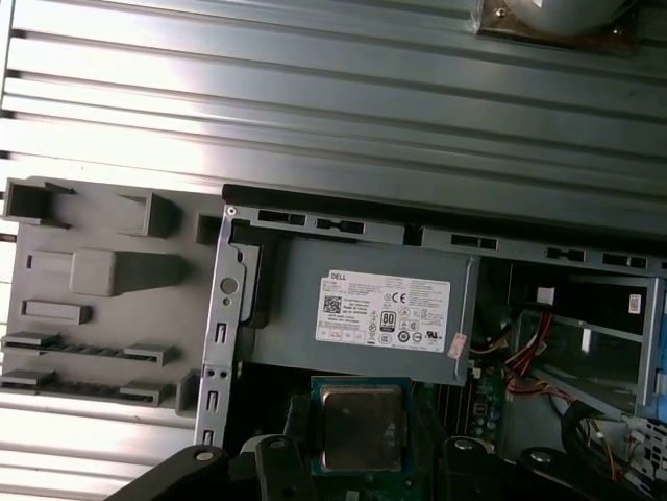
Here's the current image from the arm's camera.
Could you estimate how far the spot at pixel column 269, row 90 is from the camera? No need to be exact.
16in
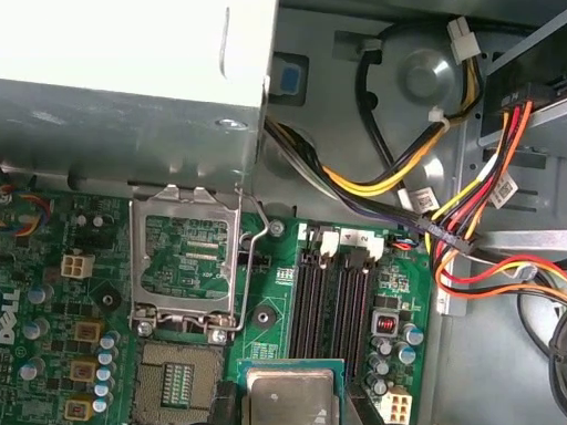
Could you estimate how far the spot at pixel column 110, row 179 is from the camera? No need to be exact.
8in
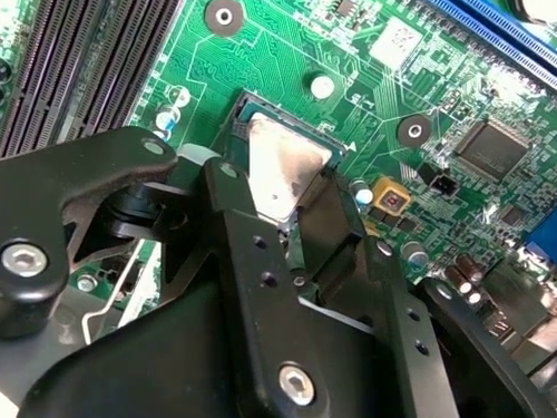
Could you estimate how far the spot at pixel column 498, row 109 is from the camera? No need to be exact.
6in
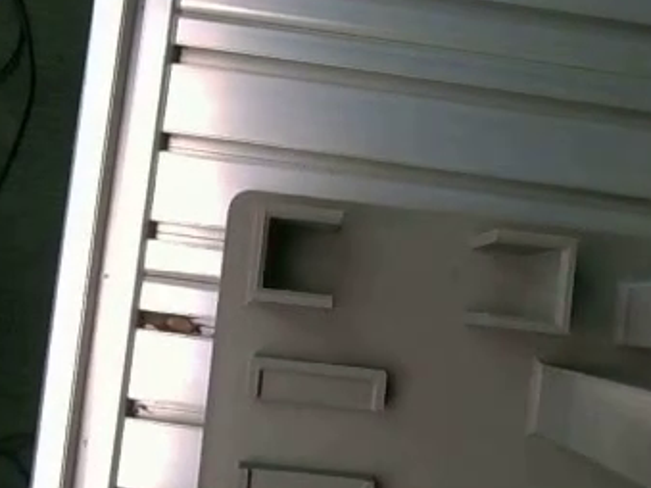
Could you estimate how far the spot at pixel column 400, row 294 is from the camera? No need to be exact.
13in
